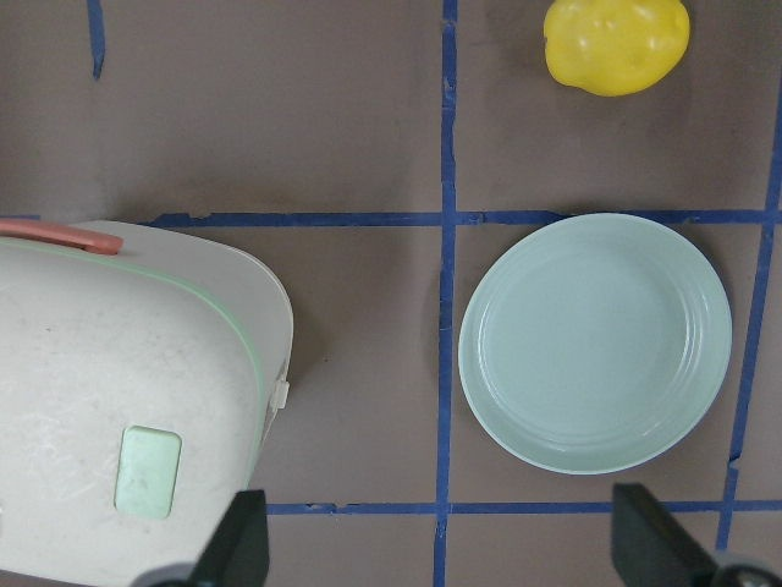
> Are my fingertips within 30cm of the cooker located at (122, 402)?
Yes.
